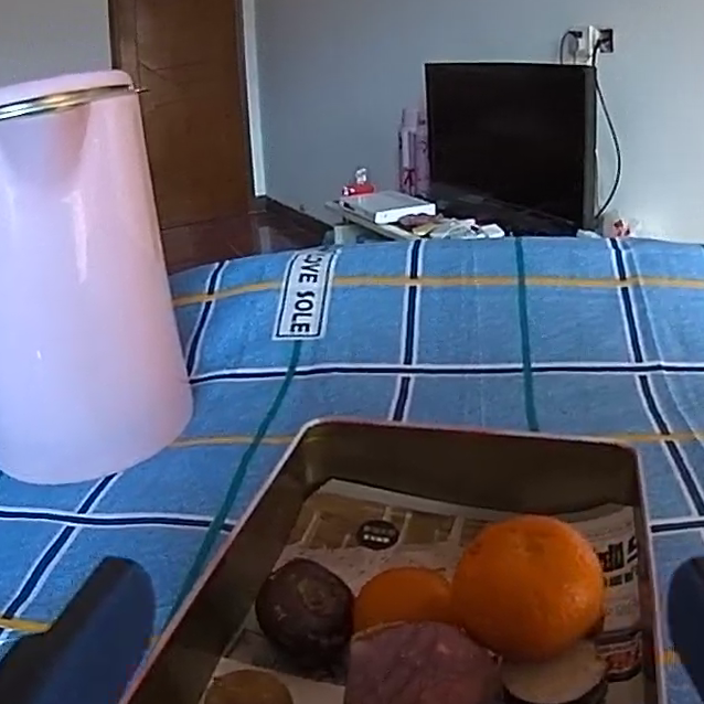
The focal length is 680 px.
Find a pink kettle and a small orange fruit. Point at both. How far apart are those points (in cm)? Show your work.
Pink kettle: pixel (42, 172), depth ≈ 27.9 cm
Small orange fruit: pixel (526, 590), depth ≈ 19.0 cm
Gap across the image ≈ 26.5 cm
Depth gap = 27.9 - 19.0 = 8.9 cm
Distance = √(gap across the image² + depth gap²) = √(26.5² + 8.9²) = 28.0 cm
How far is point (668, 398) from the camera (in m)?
0.404
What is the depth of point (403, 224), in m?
2.122
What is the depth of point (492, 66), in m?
1.798
